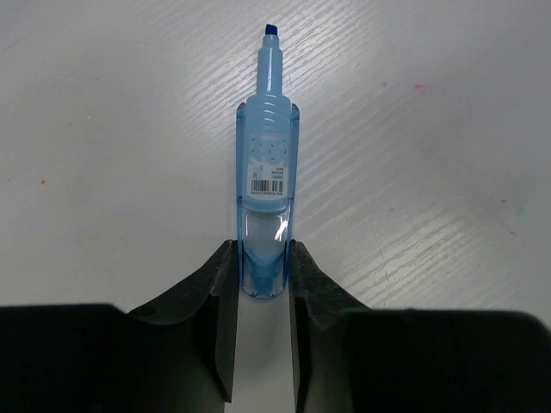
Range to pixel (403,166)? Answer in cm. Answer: around 15.3 cm
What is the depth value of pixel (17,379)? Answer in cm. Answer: around 3.0 cm
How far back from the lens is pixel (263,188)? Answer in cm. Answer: around 13.7 cm
